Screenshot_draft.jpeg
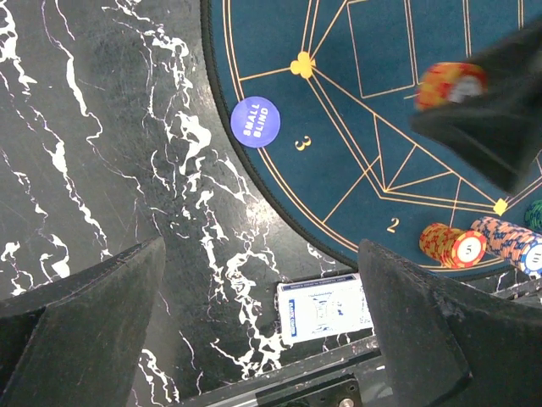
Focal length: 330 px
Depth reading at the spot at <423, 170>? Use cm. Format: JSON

{"result_cm": 36.6}

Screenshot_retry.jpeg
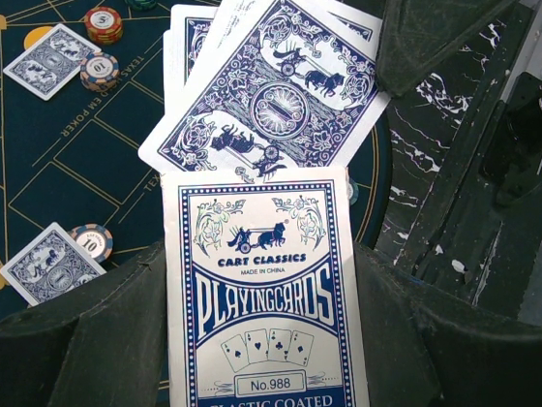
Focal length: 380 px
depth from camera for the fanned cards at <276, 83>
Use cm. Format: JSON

{"result_cm": 14.1}

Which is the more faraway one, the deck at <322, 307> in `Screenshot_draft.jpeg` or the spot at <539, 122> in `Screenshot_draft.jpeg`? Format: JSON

{"result": "deck at <322, 307> in `Screenshot_draft.jpeg`"}

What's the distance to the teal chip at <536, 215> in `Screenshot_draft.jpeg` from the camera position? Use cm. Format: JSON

{"result_cm": 39.5}

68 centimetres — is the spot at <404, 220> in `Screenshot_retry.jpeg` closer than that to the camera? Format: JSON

{"result": true}

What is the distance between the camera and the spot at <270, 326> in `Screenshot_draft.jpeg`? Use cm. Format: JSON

{"result_cm": 38.5}

